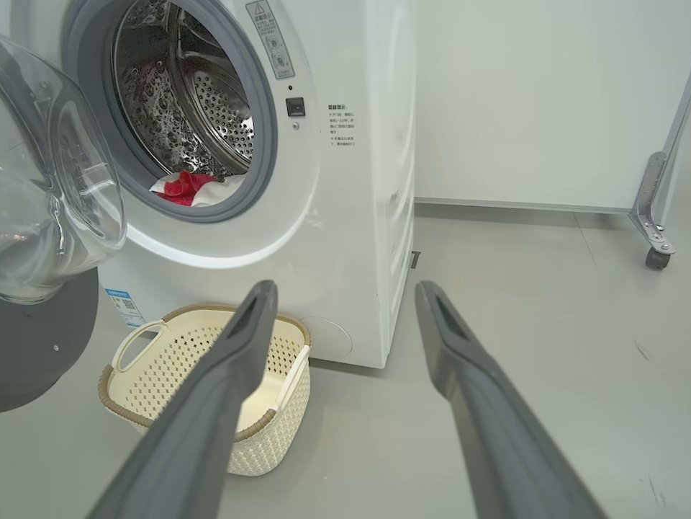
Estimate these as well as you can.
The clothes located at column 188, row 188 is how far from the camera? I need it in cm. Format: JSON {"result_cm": 58.7}
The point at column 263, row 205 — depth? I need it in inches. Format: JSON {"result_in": 20.3}
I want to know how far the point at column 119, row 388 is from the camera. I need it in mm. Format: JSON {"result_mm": 493}
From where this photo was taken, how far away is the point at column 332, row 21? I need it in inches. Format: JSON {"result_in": 14.5}
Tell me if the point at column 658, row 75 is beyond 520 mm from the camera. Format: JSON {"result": true}
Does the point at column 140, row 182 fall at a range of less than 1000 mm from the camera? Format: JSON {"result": true}
